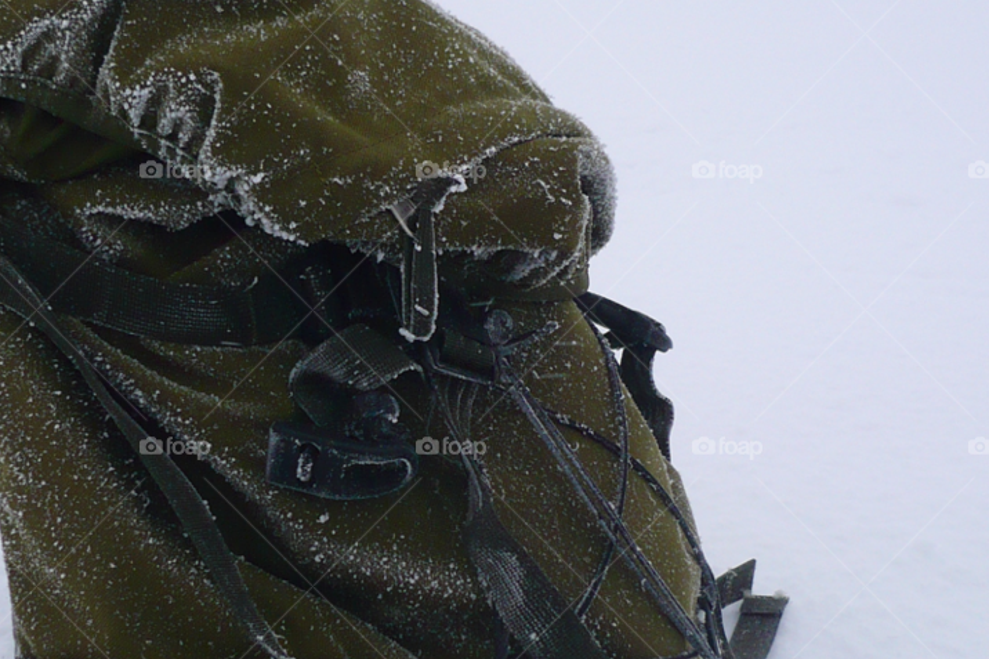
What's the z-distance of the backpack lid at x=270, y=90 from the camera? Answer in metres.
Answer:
It's 0.533 metres away.
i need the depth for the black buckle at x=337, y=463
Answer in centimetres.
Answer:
I'd say 55.6 centimetres.
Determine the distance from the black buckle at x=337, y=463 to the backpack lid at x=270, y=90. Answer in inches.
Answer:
It's about 5.8 inches.
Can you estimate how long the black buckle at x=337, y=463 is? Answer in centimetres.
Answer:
It comes to about 5.9 centimetres.
